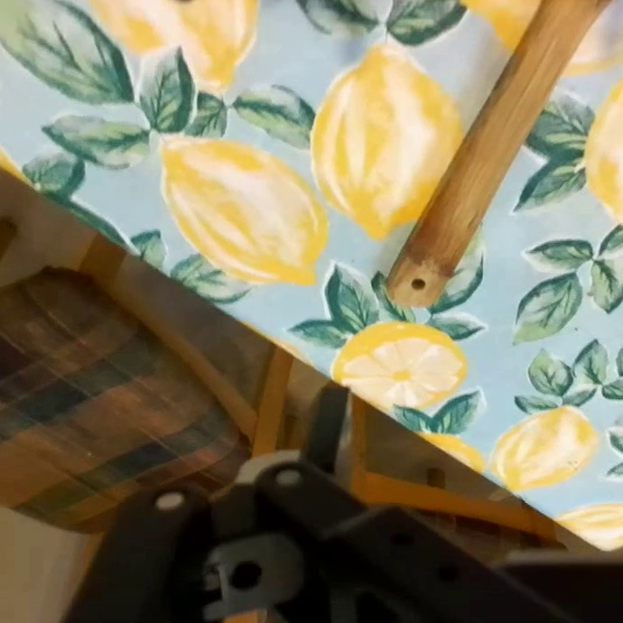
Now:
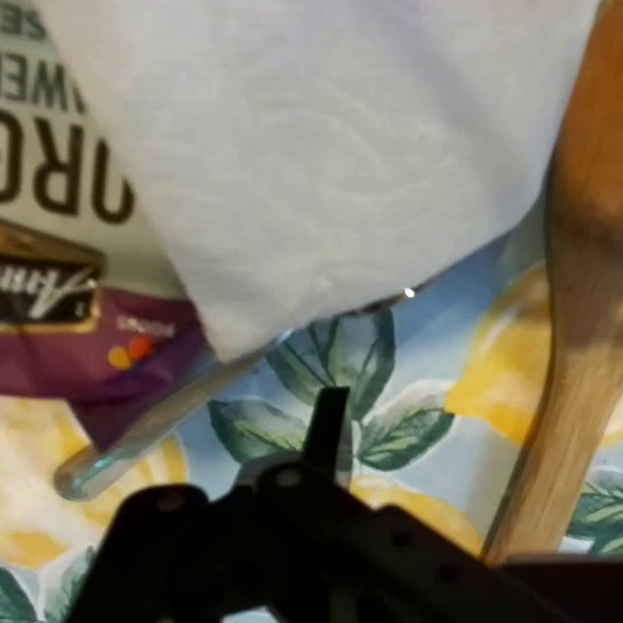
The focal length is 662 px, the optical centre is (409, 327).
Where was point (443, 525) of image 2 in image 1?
[438, 109]
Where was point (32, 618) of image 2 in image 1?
[131, 99]
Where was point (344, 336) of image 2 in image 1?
out of view
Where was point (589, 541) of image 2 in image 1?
[544, 159]
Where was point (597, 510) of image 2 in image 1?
[556, 133]
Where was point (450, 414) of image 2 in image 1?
[463, 6]
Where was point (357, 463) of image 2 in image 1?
[384, 31]
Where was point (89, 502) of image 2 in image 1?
[187, 5]
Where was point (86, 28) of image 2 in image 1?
out of view
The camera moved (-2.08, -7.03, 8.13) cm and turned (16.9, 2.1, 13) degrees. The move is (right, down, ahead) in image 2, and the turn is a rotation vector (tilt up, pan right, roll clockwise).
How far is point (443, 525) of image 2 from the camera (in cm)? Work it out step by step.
Same point in image 1: (438, 109)
Lens distortion: small
With the camera's turn undone = (438, 109) rotated by (-16.9, -2.1, -13) degrees = (387, 312)
Disparity in y = 312 - 525 = -213 px
Pixels from centre = 312 - 327 = -15 px
Depth = (focal length * move down - pixels from centre * move ahead) / disparity = (662 * (-7.03) - (-15) * 8.13) / (-213) = (-4653.86 - (-121.95)) / (-213) = -4531.91 / (-213) = 21.3 cm
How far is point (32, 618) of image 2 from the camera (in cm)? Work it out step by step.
Same point in image 1: (131, 99)
Lens distortion: small
With the camera's turn undone = (131, 99) rotated by (-16.9, -2.1, -13) degrees = (93, 367)
Disparity in y = 367 - 618 = -251 px
Pixels from centre = 367 - 327 = 40 px
Depth = (focal length * move down - pixels from centre * move ahead) / disparity = (662 * (-7.03) - 40 * 8.13) / (-251) = (-4653.86 - 325.2) / (-251) = -4979.06 / (-251) = 19.8 cm
